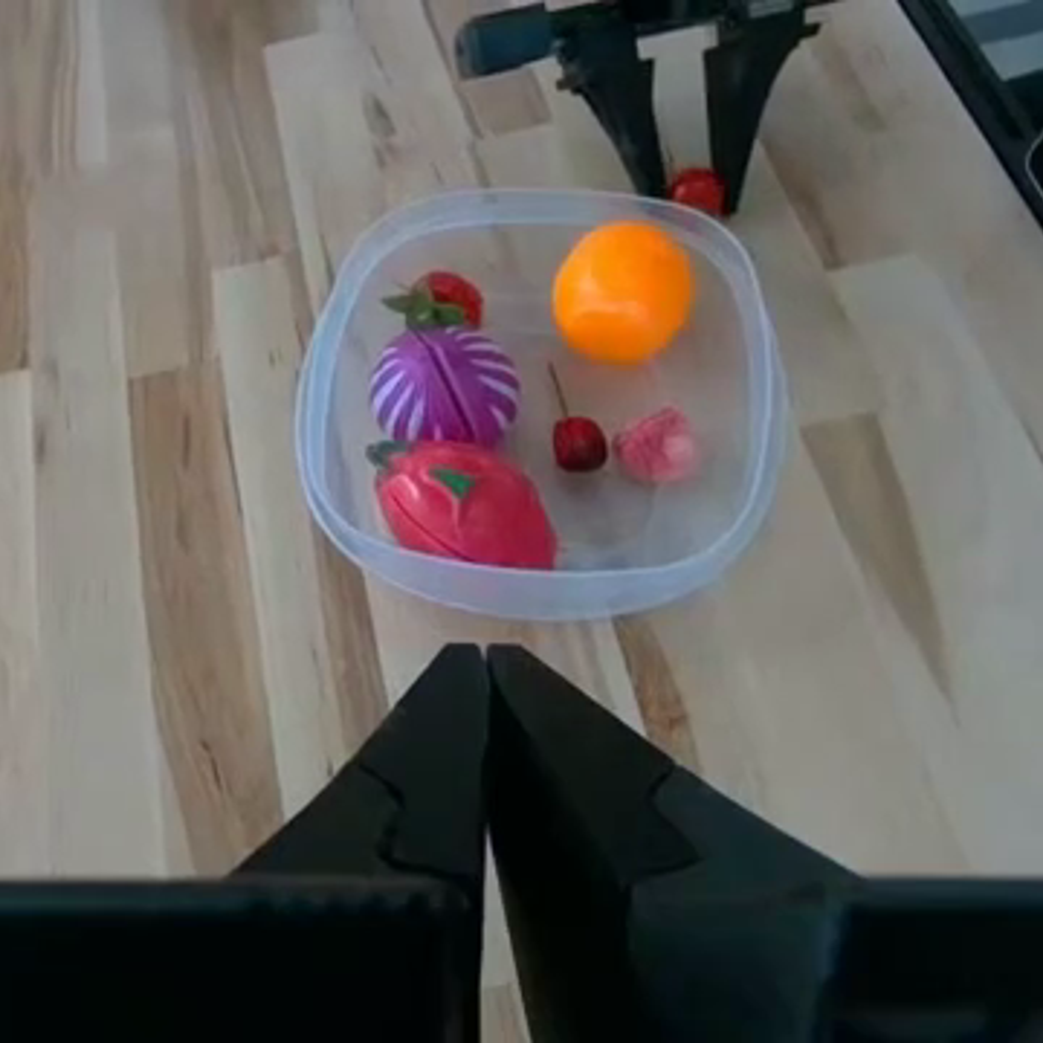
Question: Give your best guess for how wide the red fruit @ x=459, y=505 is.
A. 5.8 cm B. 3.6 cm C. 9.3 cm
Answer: A

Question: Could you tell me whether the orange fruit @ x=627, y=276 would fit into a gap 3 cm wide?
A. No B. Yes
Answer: A

